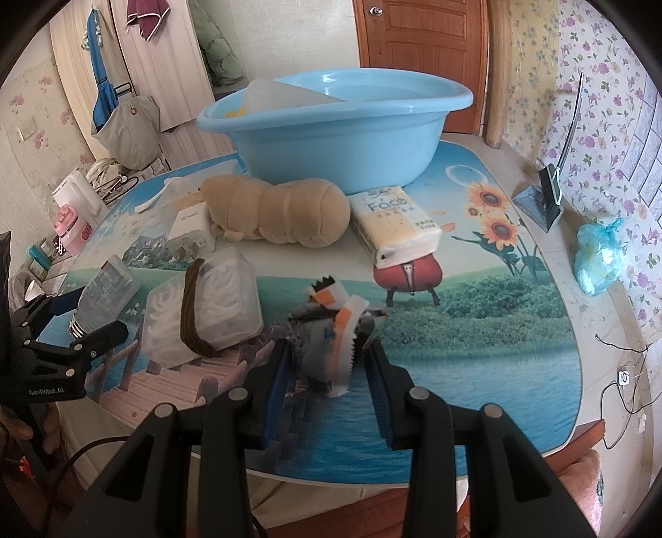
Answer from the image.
Input: distance from camera to the light blue basin located at (377, 139)? Report lengths in cm. Digits only.
Output: 14.0
Input: Would you mind estimating how wide the plush toy located at (306, 212) is? Report lengths in cm. Digits only.
Output: 3.7
